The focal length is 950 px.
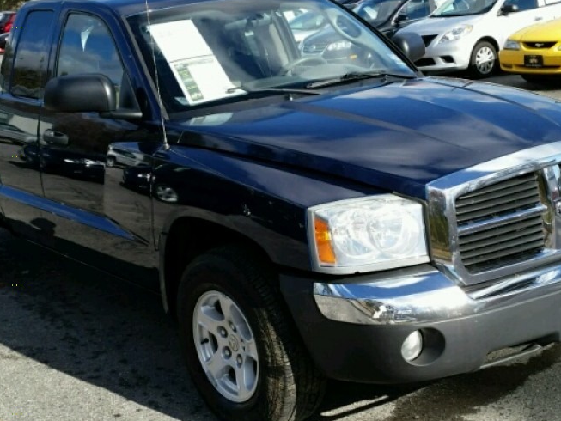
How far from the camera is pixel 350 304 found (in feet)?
11.1

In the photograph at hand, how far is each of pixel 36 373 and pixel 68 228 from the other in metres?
0.76

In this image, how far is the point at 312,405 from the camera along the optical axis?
3.82m

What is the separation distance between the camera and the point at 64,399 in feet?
14.9

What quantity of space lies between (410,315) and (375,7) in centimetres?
1759

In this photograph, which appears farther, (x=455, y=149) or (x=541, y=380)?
(x=541, y=380)

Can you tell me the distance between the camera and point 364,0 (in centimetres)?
2129

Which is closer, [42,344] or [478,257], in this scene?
[478,257]

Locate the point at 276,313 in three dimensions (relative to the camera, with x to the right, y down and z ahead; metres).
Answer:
(-0.02, 0.39, 3.62)

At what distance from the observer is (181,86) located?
14.5 feet

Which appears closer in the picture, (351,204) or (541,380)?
(351,204)

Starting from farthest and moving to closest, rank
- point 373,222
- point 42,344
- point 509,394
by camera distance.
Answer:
point 42,344, point 509,394, point 373,222

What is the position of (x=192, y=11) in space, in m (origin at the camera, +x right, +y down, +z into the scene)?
(-0.44, -1.00, 4.74)

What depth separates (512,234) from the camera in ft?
11.7

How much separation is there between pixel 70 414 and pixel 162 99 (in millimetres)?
1508

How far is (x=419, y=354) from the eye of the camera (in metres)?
3.46

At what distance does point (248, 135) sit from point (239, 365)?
96 centimetres

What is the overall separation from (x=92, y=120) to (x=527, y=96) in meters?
2.09

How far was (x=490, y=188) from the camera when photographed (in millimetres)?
3511

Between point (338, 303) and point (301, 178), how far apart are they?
51 cm

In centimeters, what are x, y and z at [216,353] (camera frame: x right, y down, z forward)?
(-27, 61, 406)

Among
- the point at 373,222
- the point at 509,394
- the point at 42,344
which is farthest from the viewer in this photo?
the point at 42,344

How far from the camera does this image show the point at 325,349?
3492mm
